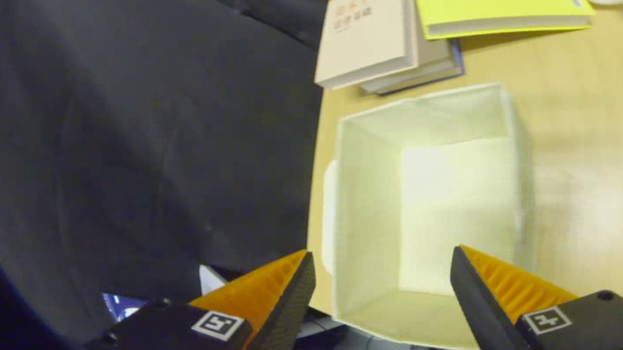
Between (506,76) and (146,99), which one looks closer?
(506,76)

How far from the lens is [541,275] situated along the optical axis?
0.248m

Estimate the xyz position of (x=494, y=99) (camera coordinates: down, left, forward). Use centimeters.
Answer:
(-7.9, -17.0, 21.6)

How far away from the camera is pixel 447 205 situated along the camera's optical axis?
36.2cm

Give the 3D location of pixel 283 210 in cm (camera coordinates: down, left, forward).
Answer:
(14.7, 10.4, 102.8)

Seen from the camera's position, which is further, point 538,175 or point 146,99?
point 146,99

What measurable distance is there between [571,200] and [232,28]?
0.895 meters

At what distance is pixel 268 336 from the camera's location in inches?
3.20

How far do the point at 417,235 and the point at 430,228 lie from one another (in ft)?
0.083

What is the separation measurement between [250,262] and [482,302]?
103.5 cm

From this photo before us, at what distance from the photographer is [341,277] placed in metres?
0.320

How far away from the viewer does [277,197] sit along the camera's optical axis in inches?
39.27

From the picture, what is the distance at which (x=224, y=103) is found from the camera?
78.8 centimetres

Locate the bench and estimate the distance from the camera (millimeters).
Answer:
(602, 79), 202 millimeters

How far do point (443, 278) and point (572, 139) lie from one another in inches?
11.22

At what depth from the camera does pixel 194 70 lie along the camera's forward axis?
0.703 meters

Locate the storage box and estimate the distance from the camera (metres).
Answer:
(426, 202), 0.388 metres

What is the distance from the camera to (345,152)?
1.057 feet

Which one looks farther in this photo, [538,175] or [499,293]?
[538,175]
